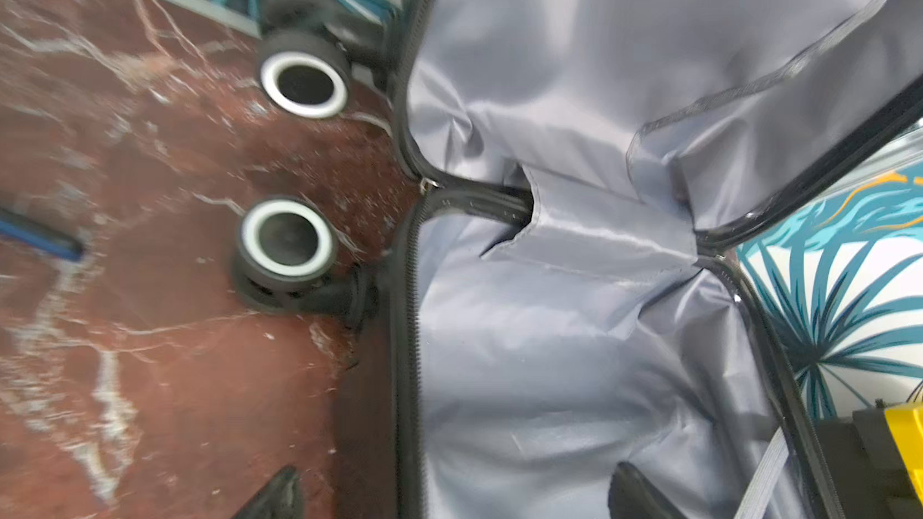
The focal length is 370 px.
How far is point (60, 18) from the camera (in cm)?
23.0
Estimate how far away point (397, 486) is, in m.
0.13
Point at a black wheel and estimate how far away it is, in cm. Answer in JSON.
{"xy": [303, 67], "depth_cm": 21.2}
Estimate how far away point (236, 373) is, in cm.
22.0
